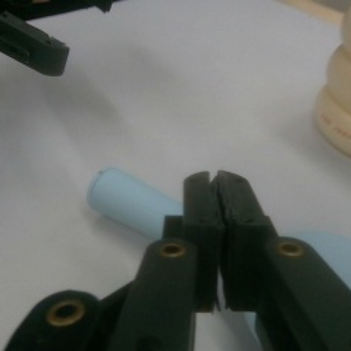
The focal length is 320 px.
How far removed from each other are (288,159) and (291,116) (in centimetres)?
5.8

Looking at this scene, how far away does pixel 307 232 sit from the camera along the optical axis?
19.8 cm

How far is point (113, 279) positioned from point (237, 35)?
0.336 metres

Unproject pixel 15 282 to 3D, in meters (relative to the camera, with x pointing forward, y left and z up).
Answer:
(0.180, 0.089, -0.060)

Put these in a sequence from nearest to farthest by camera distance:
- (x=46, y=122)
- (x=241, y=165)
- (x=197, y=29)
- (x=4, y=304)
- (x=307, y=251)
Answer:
(x=307, y=251), (x=4, y=304), (x=241, y=165), (x=46, y=122), (x=197, y=29)

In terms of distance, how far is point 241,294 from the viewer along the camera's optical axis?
76 mm

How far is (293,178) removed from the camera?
230mm

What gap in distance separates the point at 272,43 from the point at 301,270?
1.246 ft

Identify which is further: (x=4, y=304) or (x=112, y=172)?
(x=112, y=172)

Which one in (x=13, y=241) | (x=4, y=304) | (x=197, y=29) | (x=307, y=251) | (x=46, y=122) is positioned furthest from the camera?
(x=197, y=29)

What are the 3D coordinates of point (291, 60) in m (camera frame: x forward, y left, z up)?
(0.352, -0.130, 0.128)

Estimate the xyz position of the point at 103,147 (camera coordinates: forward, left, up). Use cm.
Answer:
(25.8, 5.7, 2.2)

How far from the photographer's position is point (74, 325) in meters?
0.052

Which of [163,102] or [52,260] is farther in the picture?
[163,102]

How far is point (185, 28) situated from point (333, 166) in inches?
10.76

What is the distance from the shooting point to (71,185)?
23.0 centimetres

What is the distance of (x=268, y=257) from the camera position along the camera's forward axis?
0.066m

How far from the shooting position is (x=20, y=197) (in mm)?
224

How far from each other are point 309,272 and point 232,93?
268 millimetres

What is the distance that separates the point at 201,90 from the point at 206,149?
0.086 meters

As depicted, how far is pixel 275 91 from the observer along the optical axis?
0.309 meters

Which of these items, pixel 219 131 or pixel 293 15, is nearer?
pixel 219 131

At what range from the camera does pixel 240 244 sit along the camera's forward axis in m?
0.074
